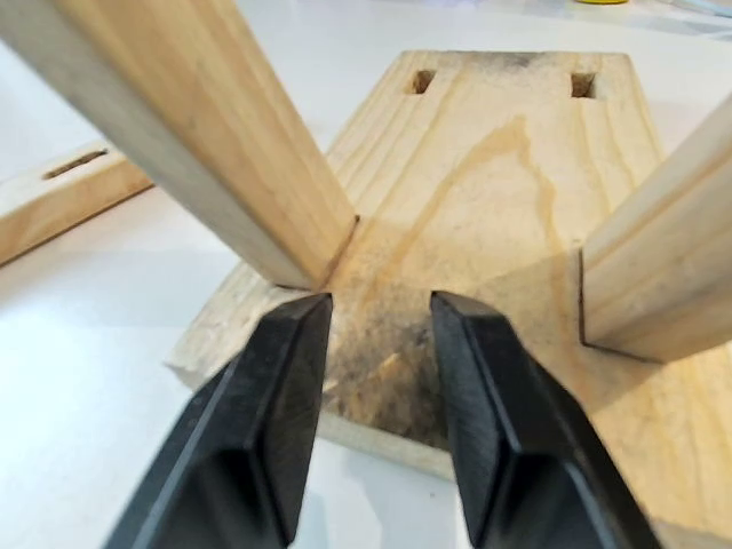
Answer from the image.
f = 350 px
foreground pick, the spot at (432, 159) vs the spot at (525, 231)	the spot at (525, 231)
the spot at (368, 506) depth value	0.11m
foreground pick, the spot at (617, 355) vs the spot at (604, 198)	the spot at (617, 355)
